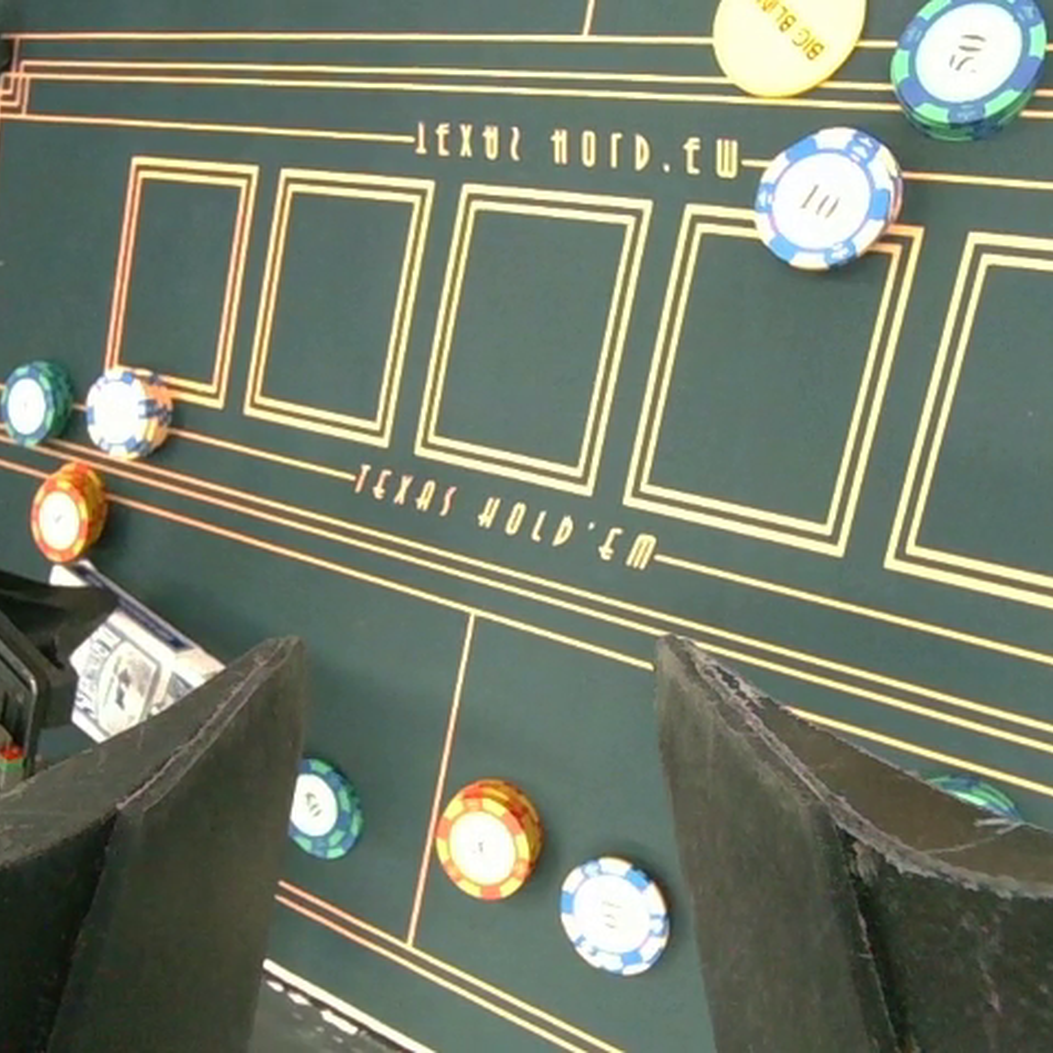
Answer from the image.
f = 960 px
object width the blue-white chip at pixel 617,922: 1.6 inches
